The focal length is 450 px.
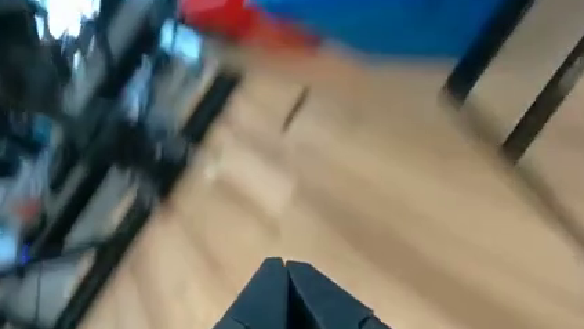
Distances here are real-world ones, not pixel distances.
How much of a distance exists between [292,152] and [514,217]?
0.928 ft

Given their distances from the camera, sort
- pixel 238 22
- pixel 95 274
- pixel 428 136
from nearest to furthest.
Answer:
1. pixel 238 22
2. pixel 428 136
3. pixel 95 274

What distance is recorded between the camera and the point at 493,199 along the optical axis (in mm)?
336

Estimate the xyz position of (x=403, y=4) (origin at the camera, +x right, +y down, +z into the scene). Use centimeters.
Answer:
(4.1, -5.9, 17.5)

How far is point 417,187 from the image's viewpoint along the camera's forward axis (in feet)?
1.274

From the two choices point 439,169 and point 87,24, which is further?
point 87,24

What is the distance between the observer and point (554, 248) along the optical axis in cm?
29.1

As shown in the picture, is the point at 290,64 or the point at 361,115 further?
the point at 361,115

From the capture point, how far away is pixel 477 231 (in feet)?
1.084

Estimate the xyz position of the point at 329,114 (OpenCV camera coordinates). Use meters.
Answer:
(0.042, -0.058, 0.536)

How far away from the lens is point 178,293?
0.571m

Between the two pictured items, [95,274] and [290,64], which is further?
[95,274]

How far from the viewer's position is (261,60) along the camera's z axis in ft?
1.261

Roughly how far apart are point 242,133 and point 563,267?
1.547 ft

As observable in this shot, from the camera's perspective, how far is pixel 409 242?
36.5 cm

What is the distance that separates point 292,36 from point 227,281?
30.1cm

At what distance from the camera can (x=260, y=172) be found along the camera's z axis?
0.578m

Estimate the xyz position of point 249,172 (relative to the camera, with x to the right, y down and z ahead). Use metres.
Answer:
(-0.059, 0.011, 0.598)

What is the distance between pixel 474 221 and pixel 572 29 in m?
0.169

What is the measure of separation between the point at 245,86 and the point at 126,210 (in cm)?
31.8

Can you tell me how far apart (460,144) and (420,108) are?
0.067 meters

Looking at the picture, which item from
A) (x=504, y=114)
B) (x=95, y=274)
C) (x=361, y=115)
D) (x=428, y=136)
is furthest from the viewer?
(x=95, y=274)

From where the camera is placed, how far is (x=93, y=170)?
1.028m
